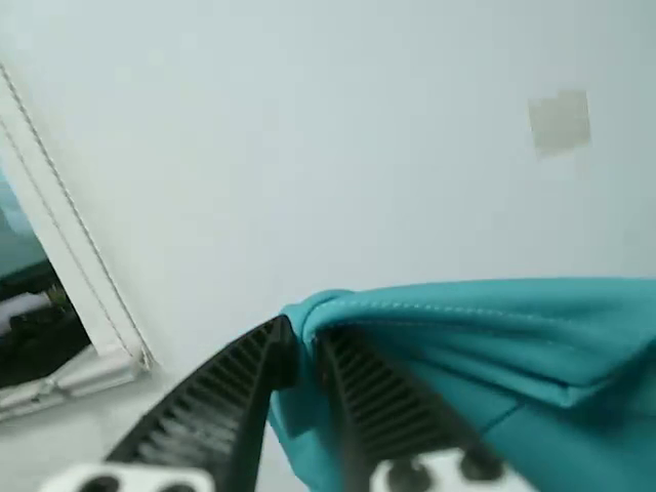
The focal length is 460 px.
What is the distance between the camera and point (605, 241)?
0.541 m

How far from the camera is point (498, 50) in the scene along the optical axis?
1.665 ft

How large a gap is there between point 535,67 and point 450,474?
0.540m

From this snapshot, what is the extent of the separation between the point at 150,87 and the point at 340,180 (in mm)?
229

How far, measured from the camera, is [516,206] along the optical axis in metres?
0.536

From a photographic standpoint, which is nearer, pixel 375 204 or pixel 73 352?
pixel 375 204

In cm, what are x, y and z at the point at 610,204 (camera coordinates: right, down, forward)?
(32.6, -4.9, 53.4)

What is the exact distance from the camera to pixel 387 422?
3.50 inches

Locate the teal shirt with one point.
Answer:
(492, 349)

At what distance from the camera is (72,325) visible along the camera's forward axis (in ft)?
2.192

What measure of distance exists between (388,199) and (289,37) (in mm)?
206

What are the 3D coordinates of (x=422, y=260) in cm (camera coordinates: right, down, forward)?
(11.4, 1.7, 54.7)

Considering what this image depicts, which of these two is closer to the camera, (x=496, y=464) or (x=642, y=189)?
(x=496, y=464)

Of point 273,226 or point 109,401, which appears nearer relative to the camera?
point 273,226

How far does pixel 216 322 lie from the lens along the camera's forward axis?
21.66 inches

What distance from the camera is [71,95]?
1.618 feet

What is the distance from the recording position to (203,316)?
1.796ft

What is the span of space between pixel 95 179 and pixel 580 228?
55.1 cm
